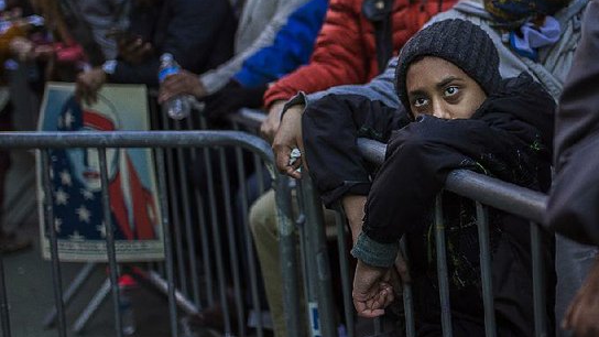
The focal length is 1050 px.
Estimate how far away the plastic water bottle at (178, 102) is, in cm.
543.4
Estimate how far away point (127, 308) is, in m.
6.102
